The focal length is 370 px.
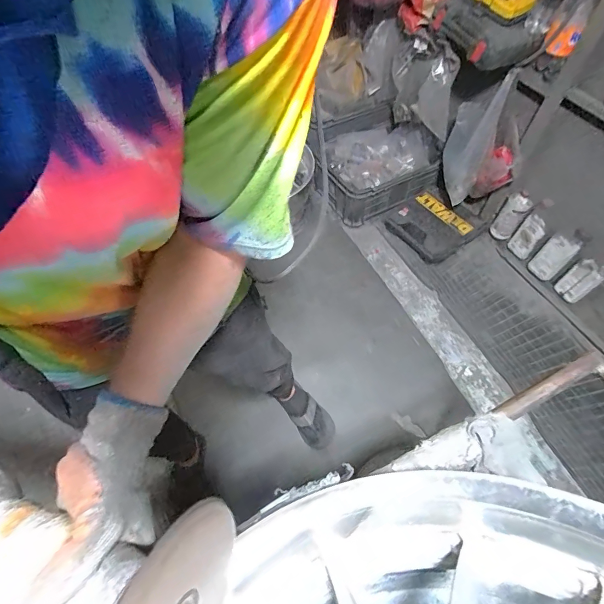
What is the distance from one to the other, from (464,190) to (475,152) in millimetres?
131

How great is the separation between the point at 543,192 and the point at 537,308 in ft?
1.418

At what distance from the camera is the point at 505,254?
1.440m

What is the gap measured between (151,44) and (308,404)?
3.412 feet

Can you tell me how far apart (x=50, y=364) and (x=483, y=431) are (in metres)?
0.524

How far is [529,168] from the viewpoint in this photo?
1246 millimetres

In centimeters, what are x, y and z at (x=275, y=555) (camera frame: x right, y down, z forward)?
(-2.5, 24.4, 35.4)

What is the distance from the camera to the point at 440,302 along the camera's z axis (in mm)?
1368

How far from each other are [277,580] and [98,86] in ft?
1.338

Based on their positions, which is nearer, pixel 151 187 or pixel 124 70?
pixel 124 70

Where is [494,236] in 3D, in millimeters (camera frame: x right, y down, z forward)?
(758, -258, 1450)

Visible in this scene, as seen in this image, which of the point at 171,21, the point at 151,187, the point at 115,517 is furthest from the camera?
the point at 115,517

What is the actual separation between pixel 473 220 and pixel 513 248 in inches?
7.27

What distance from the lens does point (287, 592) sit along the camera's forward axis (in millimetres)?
344

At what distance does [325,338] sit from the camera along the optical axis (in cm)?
125.6

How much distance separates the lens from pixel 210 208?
0.278 m

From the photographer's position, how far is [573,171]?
112.7 cm

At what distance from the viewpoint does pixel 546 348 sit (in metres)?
1.233

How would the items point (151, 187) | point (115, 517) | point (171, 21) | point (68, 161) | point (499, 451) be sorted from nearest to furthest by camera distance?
point (171, 21) → point (68, 161) → point (151, 187) → point (115, 517) → point (499, 451)

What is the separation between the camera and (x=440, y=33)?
1137mm

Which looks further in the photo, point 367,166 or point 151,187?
point 367,166

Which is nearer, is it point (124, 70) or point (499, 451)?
point (124, 70)

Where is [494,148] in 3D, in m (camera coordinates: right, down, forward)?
(0.648, -0.516, 1.237)
